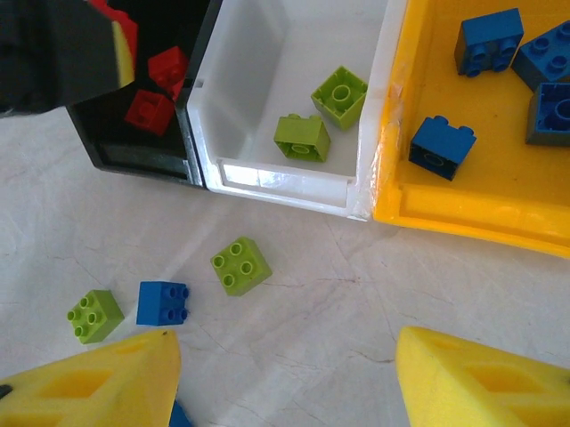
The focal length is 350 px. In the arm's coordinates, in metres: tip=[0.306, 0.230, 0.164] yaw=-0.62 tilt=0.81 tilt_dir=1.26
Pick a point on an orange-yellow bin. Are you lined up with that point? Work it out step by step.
Orange-yellow bin: at (464, 209)
Going straight down, the gripper lands at: (357, 332)
Offset right in the image ≈ 0.067 m
Offset up in the image ≈ 0.063 m
Image right, in the arm's axes = (cos(yaw), sin(yaw)) = (cos(-0.62), sin(-0.62)) = (0.814, -0.581)
Image up, in the arm's axes = (-sin(yaw), cos(yaw)) = (0.581, 0.814)
Move = offset right × image right + offset up × image up = 0.067 × (0.814, -0.581) + 0.063 × (0.581, 0.814) = (0.091, 0.012) m
Goal = tip + move = (0.306, 0.230) + (0.091, 0.012) = (0.397, 0.242) m
Distance to move = √(0.091² + 0.012²) = 0.092 m
Lined up (within 0.02 m)? 0.092 ≥ 0.02, so no
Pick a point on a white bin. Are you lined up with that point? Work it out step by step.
White bin: at (258, 71)
Going straight down, the gripper lands at: (357, 332)
Offset right in the image ≈ -0.058 m
Offset up in the image ≈ 0.195 m
Image right, in the arm's axes = (cos(yaw), sin(yaw)) = (cos(-0.62), sin(-0.62)) = (0.814, -0.581)
Image up, in the arm's axes = (-sin(yaw), cos(yaw)) = (0.581, 0.814)
Move = offset right × image right + offset up × image up = -0.058 × (0.814, -0.581) + 0.195 × (0.581, 0.814) = (0.066, 0.192) m
Goal = tip + move = (0.306, 0.230) + (0.066, 0.192) = (0.372, 0.422) m
Distance to move = √(0.066² + 0.192²) = 0.203 m
Lined up (within 0.02 m)? 0.203 ≥ 0.02, so no
